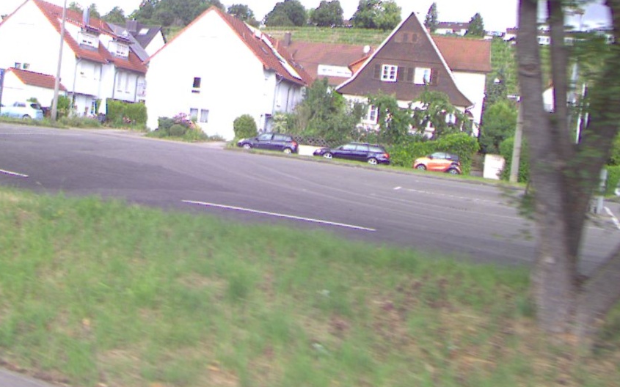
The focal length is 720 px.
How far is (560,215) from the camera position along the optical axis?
494 cm

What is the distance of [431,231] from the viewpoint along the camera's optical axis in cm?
1058

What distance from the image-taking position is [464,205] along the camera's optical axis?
18738 mm

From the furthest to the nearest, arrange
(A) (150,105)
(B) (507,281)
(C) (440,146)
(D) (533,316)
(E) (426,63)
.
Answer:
1. (A) (150,105)
2. (E) (426,63)
3. (C) (440,146)
4. (B) (507,281)
5. (D) (533,316)

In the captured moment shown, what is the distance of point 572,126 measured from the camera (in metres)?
5.03

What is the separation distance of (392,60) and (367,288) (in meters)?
48.6

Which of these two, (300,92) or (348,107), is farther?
(300,92)

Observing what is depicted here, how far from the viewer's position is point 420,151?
48.5 m

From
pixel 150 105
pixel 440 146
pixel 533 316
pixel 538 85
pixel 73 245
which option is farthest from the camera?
pixel 150 105

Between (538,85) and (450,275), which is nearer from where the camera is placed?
(538,85)

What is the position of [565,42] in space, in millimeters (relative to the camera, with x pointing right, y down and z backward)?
(1586, -929, -4844)

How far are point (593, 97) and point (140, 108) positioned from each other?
177 feet

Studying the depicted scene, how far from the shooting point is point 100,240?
5939 mm

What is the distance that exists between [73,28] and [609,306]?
60.1m

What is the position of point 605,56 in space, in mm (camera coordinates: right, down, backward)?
(1979, -911, -5268)

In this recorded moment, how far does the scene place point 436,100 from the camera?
50.2 meters

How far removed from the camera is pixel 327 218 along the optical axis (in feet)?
35.3

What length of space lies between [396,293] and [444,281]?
2.46 ft

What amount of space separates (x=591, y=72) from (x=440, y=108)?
146ft

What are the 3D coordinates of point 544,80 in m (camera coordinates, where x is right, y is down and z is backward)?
(1.47, -0.71, -4.91)

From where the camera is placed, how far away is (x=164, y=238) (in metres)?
6.47

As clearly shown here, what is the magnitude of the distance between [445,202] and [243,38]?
126 ft

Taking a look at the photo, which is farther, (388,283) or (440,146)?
(440,146)
